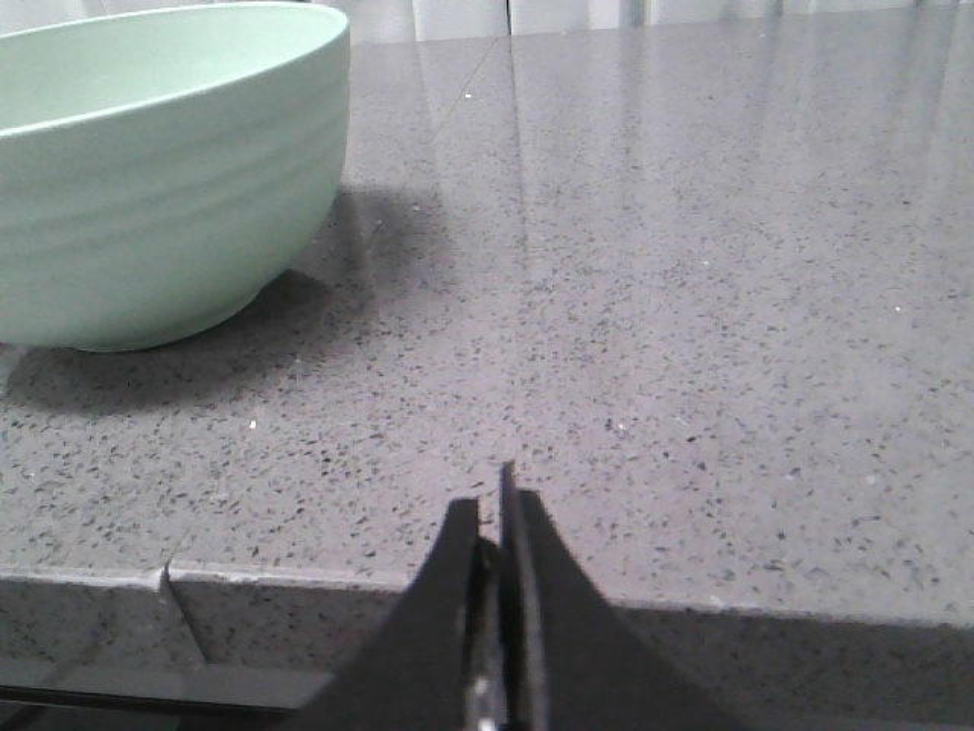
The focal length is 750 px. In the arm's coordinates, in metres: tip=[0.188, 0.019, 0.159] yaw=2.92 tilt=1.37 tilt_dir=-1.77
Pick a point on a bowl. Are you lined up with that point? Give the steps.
Bowl: at (154, 169)
Where the gripper would land if it went straight down: below the image
Gap right in the image ≈ -0.089 m
Gap up in the image ≈ 0.117 m
Image right, in the arm's axes = (cos(yaw), sin(yaw)) = (cos(2.92), sin(2.92)) = (-0.976, 0.220)
Image up, in the arm's axes = (-sin(yaw), cos(yaw)) = (-0.220, -0.976)
Move = gap right · image right + gap up · image up = -0.089 · (-0.976, 0.220) + 0.117 · (-0.220, -0.976) = (0.061, -0.134) m
Target = tip + move = (0.188, 0.019) + (0.061, -0.134) = (0.249, -0.115) m
Length of the move = √(0.061² + (-0.134)²) = 0.147 m
Lined up (within 0.02 m)? 0.147 ≥ 0.02, so no
